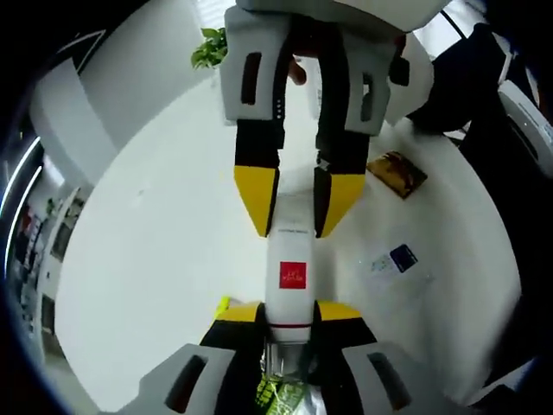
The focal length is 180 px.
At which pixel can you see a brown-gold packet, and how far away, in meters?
(398, 173), 0.182 meters

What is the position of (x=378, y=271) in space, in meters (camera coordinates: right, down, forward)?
(0.076, 0.042, 0.132)

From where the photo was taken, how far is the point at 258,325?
8.1cm

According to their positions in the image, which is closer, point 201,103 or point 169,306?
point 169,306

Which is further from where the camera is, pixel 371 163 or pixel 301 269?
pixel 371 163

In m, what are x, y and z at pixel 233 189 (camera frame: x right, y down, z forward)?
(-0.063, -0.036, 0.216)

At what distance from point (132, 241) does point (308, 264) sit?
10.58 inches

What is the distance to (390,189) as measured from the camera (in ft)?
0.57

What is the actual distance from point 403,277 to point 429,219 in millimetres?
72

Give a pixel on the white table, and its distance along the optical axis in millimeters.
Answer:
(155,259), 181 millimeters

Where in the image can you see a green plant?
(209, 47)

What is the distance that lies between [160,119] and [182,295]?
0.92 metres

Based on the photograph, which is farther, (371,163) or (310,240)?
(371,163)

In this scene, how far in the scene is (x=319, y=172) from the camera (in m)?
0.10

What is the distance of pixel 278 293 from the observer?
0.10 metres

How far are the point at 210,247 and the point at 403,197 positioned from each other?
20.9cm

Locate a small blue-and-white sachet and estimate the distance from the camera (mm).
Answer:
(396, 258), 133 mm

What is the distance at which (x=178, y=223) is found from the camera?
0.20 metres

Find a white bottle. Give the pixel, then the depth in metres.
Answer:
(291, 251), 0.107 metres

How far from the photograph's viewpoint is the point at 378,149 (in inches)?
8.38

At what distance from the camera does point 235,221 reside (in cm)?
18.8

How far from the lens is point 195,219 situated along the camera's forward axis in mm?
202
